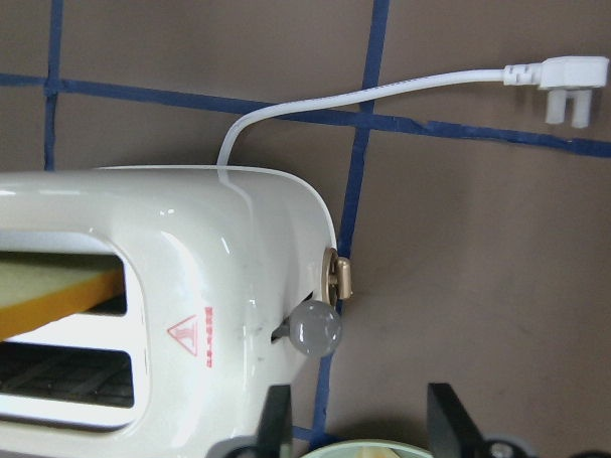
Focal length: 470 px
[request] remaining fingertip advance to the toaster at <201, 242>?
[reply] about 2.3 cm
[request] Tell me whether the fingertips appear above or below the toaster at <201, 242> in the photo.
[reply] below
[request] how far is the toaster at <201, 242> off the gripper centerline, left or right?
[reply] left by 5.9 cm
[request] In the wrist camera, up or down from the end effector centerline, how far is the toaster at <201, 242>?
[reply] up by 5.7 cm
